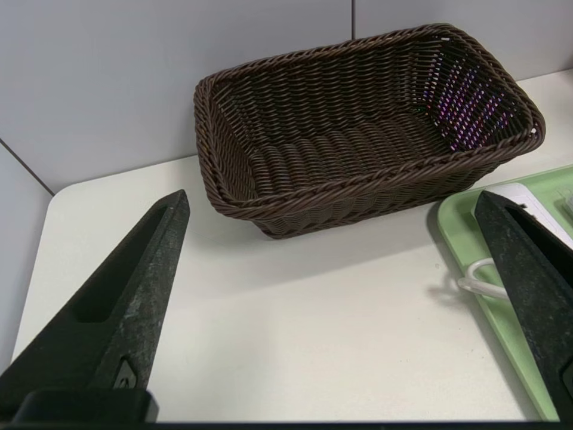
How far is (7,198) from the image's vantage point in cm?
42.2

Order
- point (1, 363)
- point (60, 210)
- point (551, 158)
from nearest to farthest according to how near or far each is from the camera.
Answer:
point (1, 363) → point (551, 158) → point (60, 210)

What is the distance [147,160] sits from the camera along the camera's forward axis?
49.0 centimetres

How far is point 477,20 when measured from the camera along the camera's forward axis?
423mm

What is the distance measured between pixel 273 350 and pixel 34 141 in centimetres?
35.3

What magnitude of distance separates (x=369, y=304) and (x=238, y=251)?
142mm

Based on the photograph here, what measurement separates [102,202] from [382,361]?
1.197ft

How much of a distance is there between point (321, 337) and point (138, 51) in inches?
12.85

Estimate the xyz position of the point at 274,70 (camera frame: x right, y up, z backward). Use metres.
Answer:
(-0.012, 0.155, -0.413)

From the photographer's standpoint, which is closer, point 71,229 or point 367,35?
point 367,35

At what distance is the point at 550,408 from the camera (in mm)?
270

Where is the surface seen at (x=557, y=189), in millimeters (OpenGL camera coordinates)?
(279, 26, -385)

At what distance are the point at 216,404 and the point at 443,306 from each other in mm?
209

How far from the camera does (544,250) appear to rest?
0.296ft

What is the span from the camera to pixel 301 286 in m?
0.367

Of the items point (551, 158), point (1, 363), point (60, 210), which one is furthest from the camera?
point (60, 210)

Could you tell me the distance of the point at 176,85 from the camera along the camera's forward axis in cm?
42.0

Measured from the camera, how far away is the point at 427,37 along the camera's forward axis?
0.414m

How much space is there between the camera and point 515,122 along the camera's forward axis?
33.8 cm

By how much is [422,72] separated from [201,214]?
0.992 feet

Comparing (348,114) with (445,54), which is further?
(348,114)

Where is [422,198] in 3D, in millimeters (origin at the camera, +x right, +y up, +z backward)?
(139, 17, -387)

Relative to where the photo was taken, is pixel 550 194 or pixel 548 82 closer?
pixel 550 194
